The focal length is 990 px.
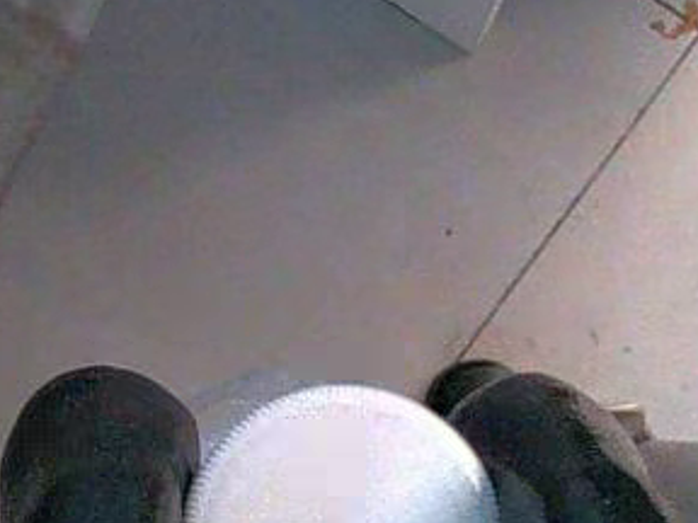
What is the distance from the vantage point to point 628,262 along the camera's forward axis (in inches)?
24.88

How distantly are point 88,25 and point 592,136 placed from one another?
0.33 metres

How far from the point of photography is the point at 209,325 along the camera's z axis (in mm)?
643

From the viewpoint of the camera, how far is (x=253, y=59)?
647 millimetres

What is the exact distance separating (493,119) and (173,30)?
0.21m

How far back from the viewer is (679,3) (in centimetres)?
63.9

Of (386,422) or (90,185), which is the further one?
(90,185)

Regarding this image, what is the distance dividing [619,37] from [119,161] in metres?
0.32

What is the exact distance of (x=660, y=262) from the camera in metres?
0.63

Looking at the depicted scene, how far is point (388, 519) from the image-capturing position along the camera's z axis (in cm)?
8.2

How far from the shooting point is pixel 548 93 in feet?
2.10

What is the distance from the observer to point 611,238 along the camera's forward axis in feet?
2.08

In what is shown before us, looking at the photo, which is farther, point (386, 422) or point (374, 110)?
point (374, 110)

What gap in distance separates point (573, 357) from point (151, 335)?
271 millimetres

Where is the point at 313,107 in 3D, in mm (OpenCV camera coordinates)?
(-23, -96, 645)

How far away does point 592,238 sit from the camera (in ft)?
2.08

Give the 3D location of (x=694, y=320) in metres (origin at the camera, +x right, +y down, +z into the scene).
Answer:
(0.212, 0.038, 0.630)

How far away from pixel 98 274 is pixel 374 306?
0.18 metres

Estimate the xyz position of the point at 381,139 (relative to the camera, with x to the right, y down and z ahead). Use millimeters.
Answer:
(20, -76, 642)

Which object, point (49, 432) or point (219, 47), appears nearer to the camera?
point (49, 432)

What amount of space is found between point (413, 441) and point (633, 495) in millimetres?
18
